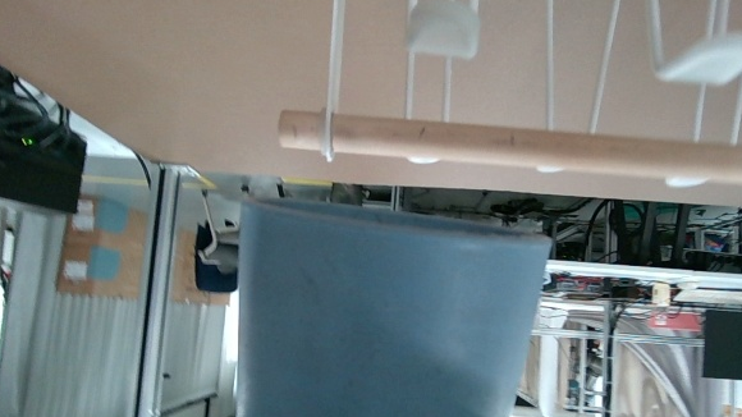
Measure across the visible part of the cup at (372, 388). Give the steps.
Physical size ≈ 6.5 cm
Endpoints: (236, 385), (515, 392)
Size in the image = √((515 - 236)² + (392 - 385)²) = 279 px
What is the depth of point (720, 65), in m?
0.140
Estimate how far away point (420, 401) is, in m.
0.104
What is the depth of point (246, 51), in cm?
46.2
